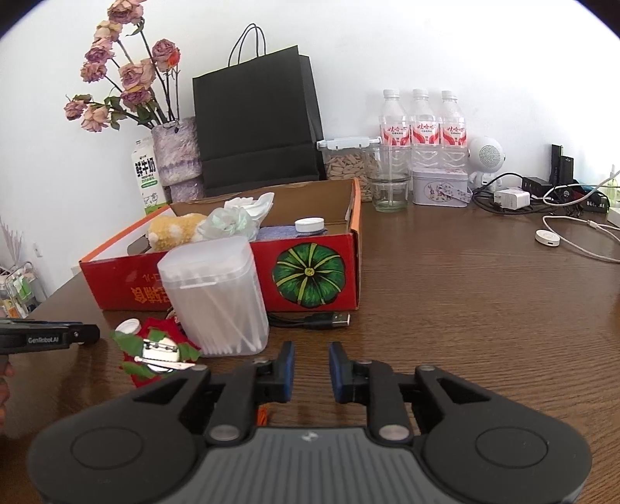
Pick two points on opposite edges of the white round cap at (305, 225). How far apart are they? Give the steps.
Actual size ~ 3.0 cm
Opposite edges: (295, 226), (324, 224)
Size in the image = sqrt((324 - 295)**2 + (226 - 224)**2) = 29 px
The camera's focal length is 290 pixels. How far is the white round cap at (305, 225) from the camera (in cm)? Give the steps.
Depth = focal length * actual size / size in the image = 290 * 3.0 / 29 = 30.0 cm
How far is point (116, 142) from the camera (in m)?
0.69
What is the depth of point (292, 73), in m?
0.43
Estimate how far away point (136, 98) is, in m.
0.43
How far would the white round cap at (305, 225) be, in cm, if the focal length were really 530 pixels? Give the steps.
Depth = focal length * actual size / size in the image = 530 * 3.0 / 29 = 54.8 cm
